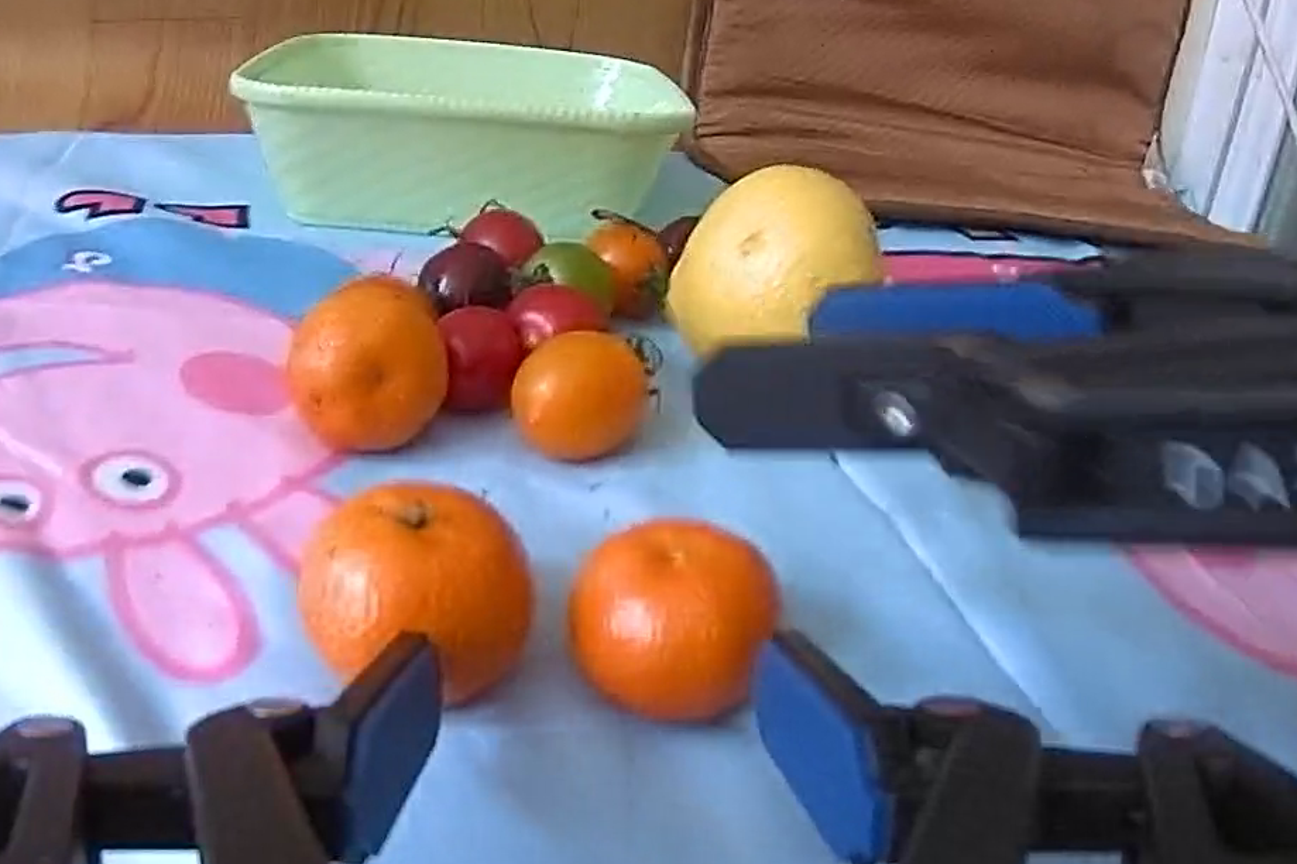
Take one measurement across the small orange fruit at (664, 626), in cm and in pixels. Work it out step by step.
Real size ≈ 3.6 cm
Edge pixels: (629, 711), (708, 524)
Size in the image = √((708 - 629)² + (711 - 524)²) = 203 px
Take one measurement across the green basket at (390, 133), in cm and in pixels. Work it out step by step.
Real size ≈ 14.9 cm
Edge pixels: (251, 123), (666, 154)
Size in the image = √((666 - 251)² + (154 - 123)²) = 416 px
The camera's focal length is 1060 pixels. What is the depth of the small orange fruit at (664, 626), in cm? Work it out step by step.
Distance from the camera = focal length × real size / size in the image = 1060 × 3.6 / 203 = 18.8 cm
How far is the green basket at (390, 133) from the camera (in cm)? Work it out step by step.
Distance from the camera = focal length × real size / size in the image = 1060 × 14.9 / 416 = 38.0 cm
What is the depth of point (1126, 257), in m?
0.189
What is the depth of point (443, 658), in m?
0.166
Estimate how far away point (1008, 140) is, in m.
0.645
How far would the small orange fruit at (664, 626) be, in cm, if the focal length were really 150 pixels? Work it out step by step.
Distance from the camera = focal length × real size / size in the image = 150 × 3.6 / 203 = 2.7 cm
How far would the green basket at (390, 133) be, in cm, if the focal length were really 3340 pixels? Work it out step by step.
Distance from the camera = focal length × real size / size in the image = 3340 × 14.9 / 416 = 119.6 cm
